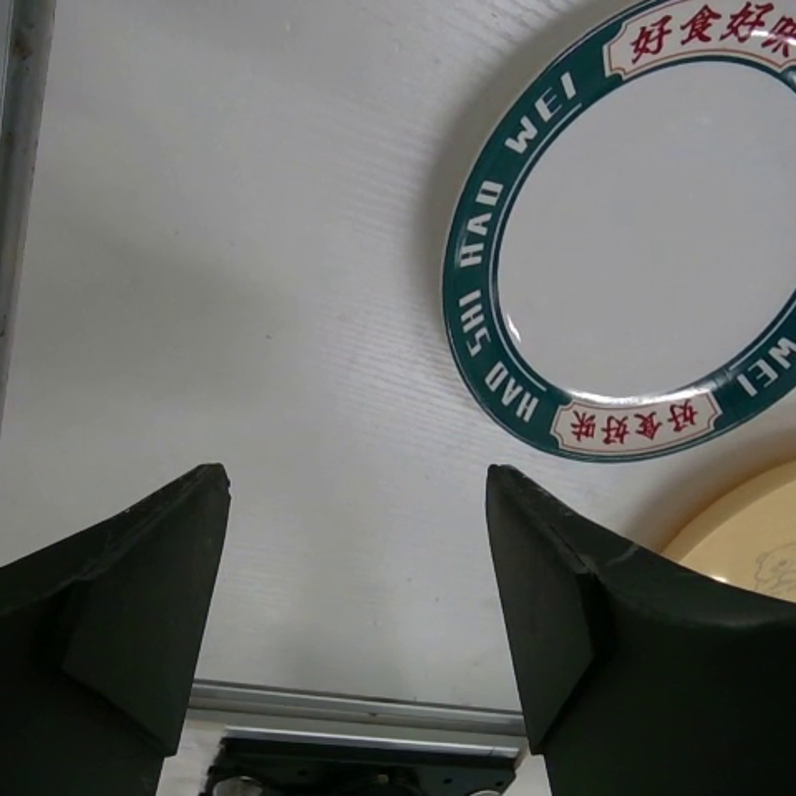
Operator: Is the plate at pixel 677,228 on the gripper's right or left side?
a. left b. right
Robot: b
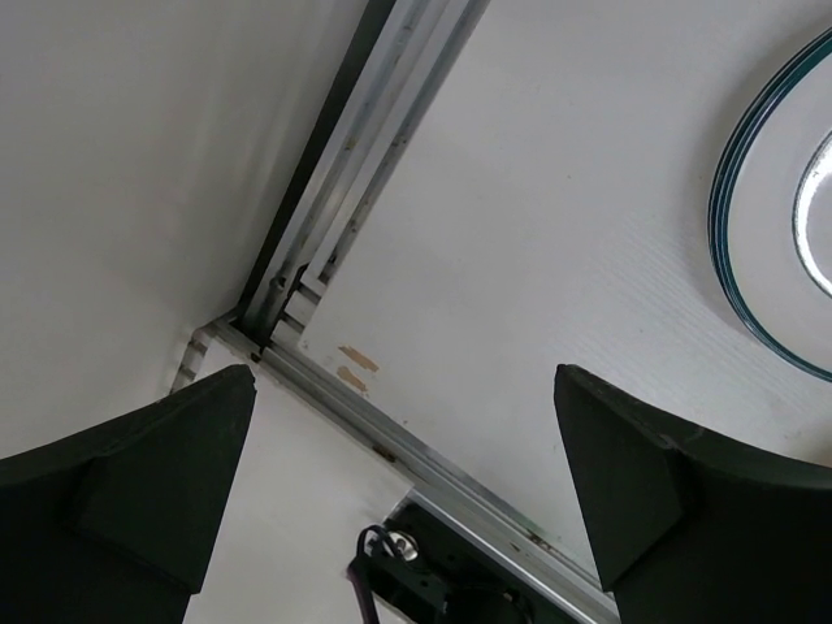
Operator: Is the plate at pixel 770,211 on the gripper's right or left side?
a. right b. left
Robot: a
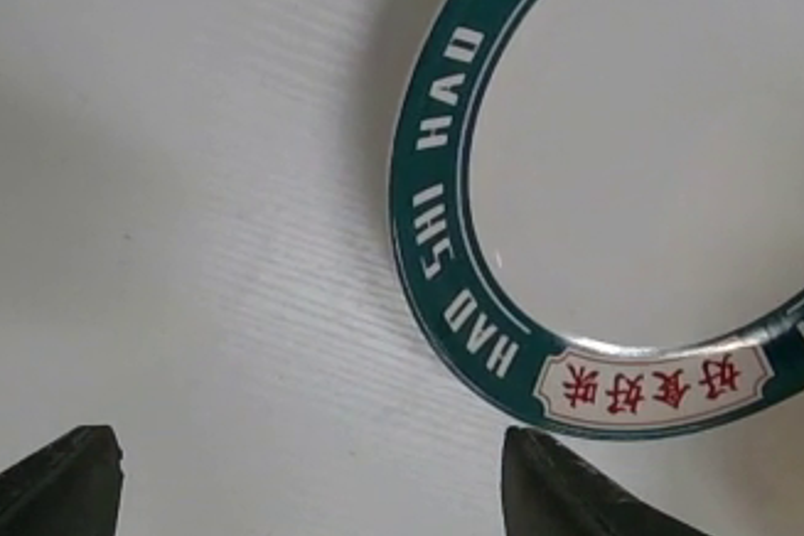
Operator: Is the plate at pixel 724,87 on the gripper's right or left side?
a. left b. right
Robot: b
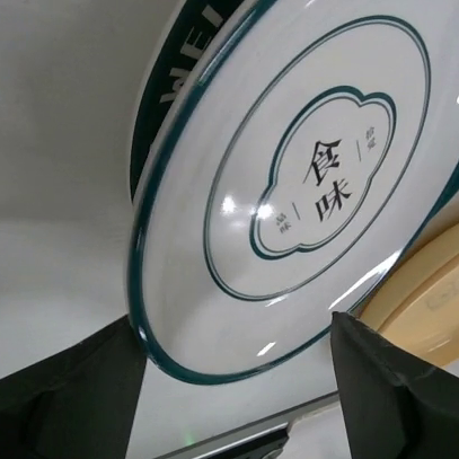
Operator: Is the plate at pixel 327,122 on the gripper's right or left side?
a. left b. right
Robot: b
